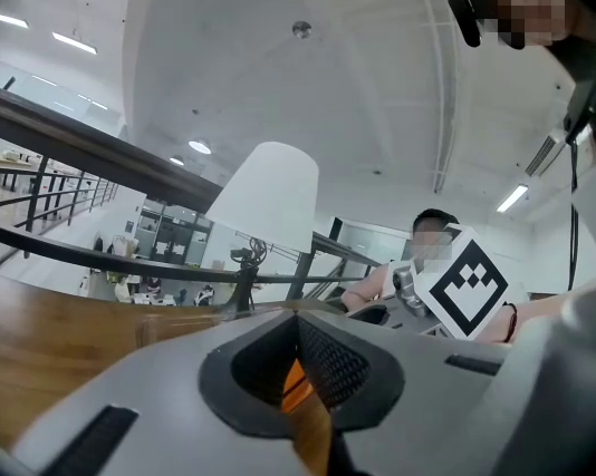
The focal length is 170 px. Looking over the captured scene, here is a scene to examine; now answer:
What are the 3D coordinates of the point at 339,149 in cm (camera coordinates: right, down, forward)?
(98.9, -206.9, 360.9)

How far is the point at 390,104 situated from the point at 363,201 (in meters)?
2.957

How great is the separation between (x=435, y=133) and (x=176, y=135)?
252.00 inches

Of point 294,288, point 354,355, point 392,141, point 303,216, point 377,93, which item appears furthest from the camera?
point 392,141

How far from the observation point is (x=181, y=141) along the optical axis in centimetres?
420.1

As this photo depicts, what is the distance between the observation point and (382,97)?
1933mm

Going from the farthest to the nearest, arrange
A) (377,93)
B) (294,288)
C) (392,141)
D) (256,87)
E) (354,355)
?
(392,141), (256,87), (377,93), (294,288), (354,355)

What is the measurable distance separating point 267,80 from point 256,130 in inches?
59.29

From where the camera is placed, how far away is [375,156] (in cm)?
340.4

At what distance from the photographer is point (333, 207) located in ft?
17.447

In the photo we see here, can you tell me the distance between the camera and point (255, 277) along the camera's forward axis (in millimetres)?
321

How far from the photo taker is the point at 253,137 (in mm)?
3838

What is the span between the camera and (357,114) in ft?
8.004

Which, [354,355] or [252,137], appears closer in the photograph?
[354,355]

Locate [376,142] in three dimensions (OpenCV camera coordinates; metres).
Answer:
(1.615, -1.949, 2.964)

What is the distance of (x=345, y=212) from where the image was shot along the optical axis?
509.2 cm

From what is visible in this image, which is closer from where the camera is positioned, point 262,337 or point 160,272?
point 262,337

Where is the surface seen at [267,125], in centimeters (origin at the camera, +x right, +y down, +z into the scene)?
(-69.1, -253.6, 331.2)

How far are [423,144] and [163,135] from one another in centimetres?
674.7

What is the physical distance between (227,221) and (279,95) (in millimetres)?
3354

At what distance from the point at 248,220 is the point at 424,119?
330.7 cm

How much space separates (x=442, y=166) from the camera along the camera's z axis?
8.698 ft

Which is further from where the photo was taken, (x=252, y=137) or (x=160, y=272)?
(x=252, y=137)
